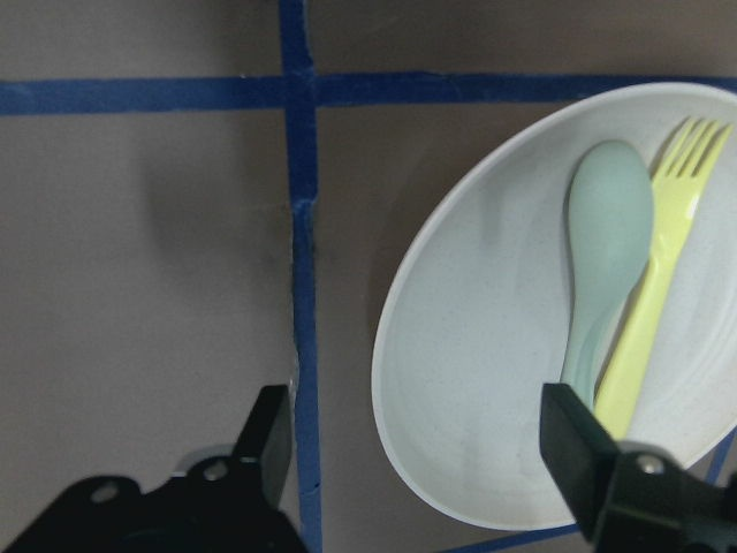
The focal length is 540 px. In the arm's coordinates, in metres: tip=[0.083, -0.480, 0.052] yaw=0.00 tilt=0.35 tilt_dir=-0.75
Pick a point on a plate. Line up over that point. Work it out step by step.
Plate: at (472, 334)
Going straight down, the gripper lands at: (369, 309)
Gap right in the picture ~ 0.043 m
Gap up in the picture ~ -0.018 m
Picture right, in the arm's axes = (cos(yaw), sin(yaw)) = (cos(0.00), sin(0.00)) = (1.000, 0.000)
Picture up, in the arm's axes = (-sin(yaw), cos(yaw)) = (0.000, 1.000)
Move = gap right * picture right + gap up * picture up = 0.043 * (1.000, 0.000) + (-0.018) * (0.000, 1.000) = (0.043, -0.018) m
Goal = tip + move = (0.083, -0.480) + (0.043, -0.018) = (0.126, -0.498) m
Distance to move = sqrt(0.043**2 + (-0.018)**2) = 0.047 m
Lined up before moving (within 0.02 m)? 0.047 >= 0.02, so no
